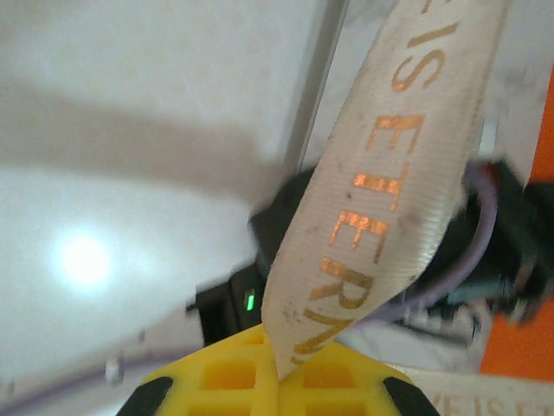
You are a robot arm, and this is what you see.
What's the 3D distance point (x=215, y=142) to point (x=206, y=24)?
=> ~18.7 cm.
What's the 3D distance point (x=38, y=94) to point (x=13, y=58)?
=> ~4.7 cm.
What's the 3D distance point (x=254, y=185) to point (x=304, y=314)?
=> ~61.5 cm.
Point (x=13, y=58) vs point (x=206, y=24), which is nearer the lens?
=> Point (x=13, y=58).
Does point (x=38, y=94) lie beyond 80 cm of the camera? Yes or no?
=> No.
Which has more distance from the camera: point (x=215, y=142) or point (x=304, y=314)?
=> Point (x=215, y=142).
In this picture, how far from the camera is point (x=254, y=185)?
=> ~67.5 cm.
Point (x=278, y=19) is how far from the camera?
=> ~59.0 cm.
